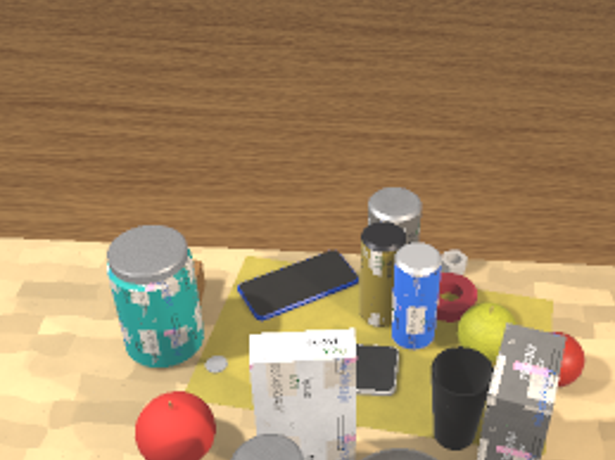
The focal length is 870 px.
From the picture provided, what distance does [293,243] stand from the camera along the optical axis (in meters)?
2.380

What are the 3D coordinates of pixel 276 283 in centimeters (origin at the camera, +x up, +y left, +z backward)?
(-6.8, 3.8, -113.0)

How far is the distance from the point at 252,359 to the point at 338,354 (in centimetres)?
7.7

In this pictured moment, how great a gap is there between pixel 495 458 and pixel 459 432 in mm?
79

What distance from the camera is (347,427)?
879mm

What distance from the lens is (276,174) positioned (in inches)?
102.75

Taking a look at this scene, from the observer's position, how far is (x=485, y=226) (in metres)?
2.408

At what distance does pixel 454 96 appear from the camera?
9.571 ft

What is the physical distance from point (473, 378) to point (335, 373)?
18.2cm

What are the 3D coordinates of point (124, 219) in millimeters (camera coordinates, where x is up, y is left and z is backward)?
(29, 490, -2473)

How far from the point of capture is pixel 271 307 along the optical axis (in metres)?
1.099

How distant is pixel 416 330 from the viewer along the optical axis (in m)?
1.020

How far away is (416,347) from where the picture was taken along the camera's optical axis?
104.0cm

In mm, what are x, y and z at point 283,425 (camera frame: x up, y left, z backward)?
(-193, 23, -872)

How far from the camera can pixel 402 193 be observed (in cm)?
108.1
